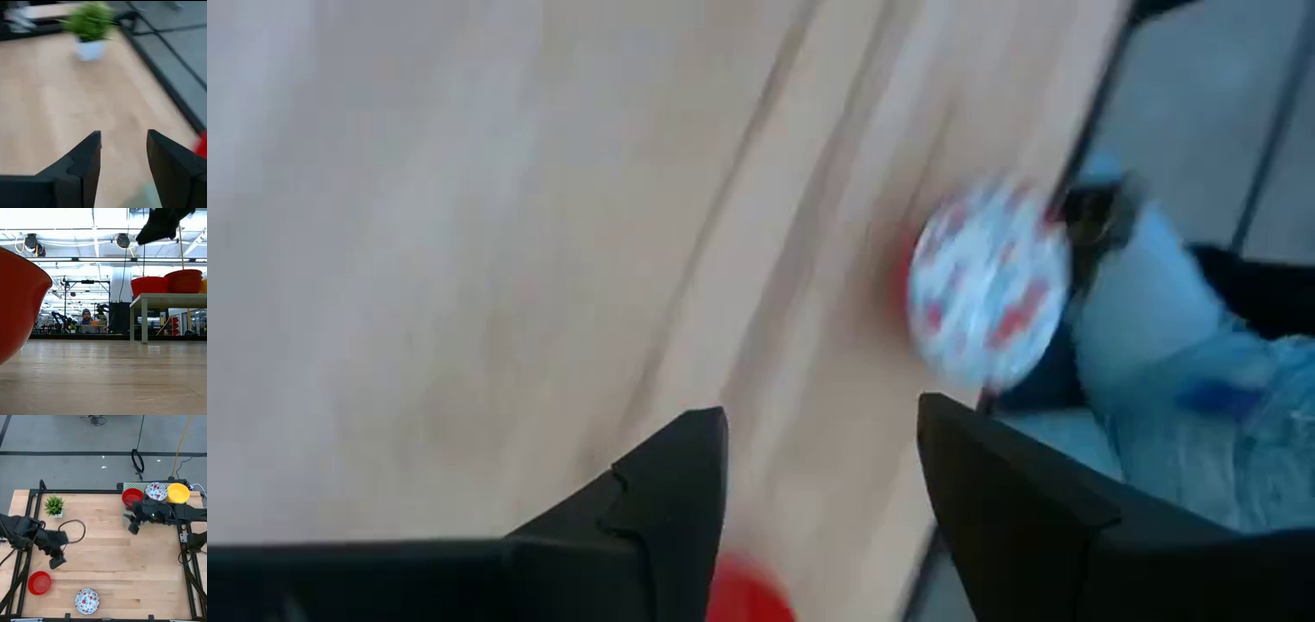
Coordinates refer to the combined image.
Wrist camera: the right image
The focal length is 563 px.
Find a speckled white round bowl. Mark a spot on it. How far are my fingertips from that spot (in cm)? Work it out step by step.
Where the fingertips would meet: pixel (817, 414), depth: about 11.0 cm
Speckled white round bowl: pixel (990, 283), depth: about 34.7 cm
Forward = object depth - fingertip depth = 34.7 - 11.0 = 23.7 cm
Right of the fingertips: about 12.9 cm
Down from the fingertips: about -3.9 cm
Total distance = sqrt(forward^2 + right^2 + down^2) = sqrt(23.7^2 + 12.9^2 + (-3.9)^2) = 27.3 cm
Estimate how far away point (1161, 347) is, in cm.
74.7
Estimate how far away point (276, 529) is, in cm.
23.8
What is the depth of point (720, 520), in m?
0.097
